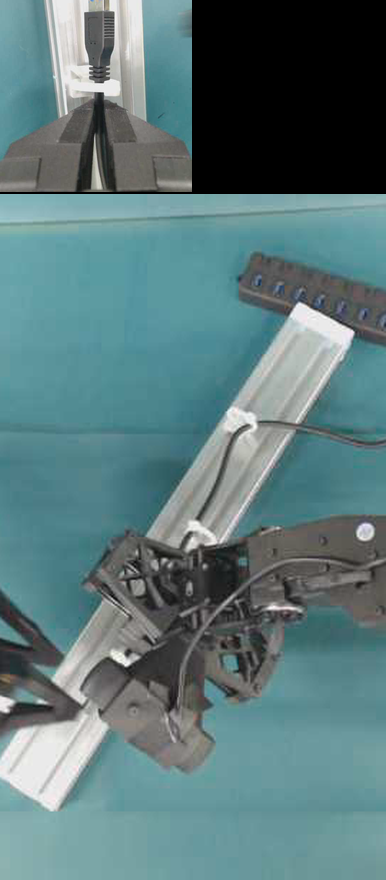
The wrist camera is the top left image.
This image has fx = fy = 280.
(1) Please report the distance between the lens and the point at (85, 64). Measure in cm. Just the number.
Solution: 18.0
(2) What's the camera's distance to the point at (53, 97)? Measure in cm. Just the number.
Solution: 20.4
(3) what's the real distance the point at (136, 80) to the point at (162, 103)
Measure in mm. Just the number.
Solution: 55
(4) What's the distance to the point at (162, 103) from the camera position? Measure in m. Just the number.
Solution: 0.237
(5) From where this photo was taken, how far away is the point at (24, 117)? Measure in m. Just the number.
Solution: 0.199
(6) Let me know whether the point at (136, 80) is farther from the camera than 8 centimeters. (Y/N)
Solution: Y
